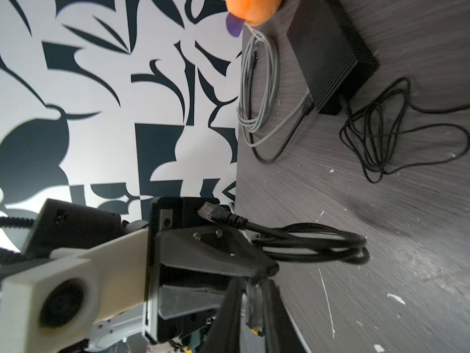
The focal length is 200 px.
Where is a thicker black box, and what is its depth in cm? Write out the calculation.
Location: (330, 51)
Edge pixels: (299, 64), (355, 29)
Apparent size = sqrt((355 - 299)^2 + (64 - 29)^2) = 66 px
Real size ≈ 7.3 cm
Distance from the camera = focal length * real size / apparent size = 200 * 7.3 / 66 = 22.1 cm
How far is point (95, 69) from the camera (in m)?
0.52
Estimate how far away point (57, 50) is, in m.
0.48
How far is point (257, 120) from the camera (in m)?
0.43
